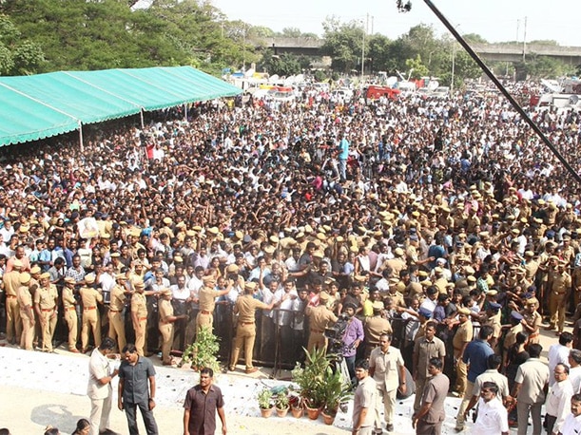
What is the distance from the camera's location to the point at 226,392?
8.69m

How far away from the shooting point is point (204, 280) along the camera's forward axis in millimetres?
9350

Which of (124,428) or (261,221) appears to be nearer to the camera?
(124,428)

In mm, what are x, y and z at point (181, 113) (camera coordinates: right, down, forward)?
(-5304, -5056, 35079)

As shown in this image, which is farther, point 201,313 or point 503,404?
point 201,313

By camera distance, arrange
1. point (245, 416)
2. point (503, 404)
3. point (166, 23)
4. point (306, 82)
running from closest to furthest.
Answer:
point (503, 404), point (245, 416), point (166, 23), point (306, 82)

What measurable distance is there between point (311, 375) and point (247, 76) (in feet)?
175

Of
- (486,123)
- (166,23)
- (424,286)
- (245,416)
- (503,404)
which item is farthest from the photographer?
(166,23)

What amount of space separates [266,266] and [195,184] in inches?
280

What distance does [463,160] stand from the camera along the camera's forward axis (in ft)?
66.5

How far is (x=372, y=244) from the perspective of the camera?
12.0 meters

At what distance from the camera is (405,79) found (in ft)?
241

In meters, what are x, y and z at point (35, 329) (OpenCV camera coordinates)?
(-3.53, 1.55, 10.07)

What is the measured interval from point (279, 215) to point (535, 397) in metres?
7.87

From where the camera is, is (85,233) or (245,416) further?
(85,233)

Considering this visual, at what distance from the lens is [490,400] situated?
607cm

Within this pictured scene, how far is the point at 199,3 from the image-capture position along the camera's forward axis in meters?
59.4

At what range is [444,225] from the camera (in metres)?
13.9

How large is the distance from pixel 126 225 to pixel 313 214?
358 cm

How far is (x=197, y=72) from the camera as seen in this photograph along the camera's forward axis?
129ft

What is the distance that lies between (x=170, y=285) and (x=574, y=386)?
5.50 metres

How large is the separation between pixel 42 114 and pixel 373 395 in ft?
58.1

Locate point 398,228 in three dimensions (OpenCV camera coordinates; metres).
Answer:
(2.02, 0.20, 13.32)
